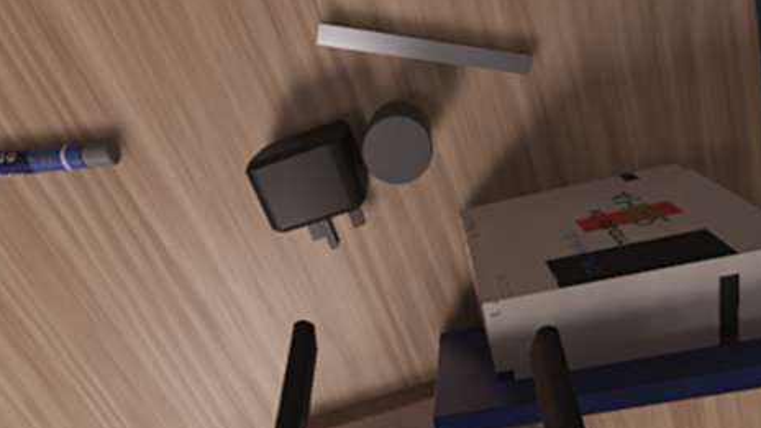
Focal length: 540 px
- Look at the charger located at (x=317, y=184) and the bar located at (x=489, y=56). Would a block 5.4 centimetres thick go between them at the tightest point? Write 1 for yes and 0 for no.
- 0
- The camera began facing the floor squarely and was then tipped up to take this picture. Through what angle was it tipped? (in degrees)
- 21°.
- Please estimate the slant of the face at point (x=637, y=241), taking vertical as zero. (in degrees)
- 0°.
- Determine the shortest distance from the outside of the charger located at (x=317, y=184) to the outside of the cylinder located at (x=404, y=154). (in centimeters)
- 0.5 centimetres.
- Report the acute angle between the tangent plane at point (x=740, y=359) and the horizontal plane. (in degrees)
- 71°.
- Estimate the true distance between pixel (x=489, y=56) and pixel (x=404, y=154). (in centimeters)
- 5.9 centimetres.
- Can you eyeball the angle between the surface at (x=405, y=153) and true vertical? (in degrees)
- 90°.
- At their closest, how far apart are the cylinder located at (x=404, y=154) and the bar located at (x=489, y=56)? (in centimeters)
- 2.0 centimetres.
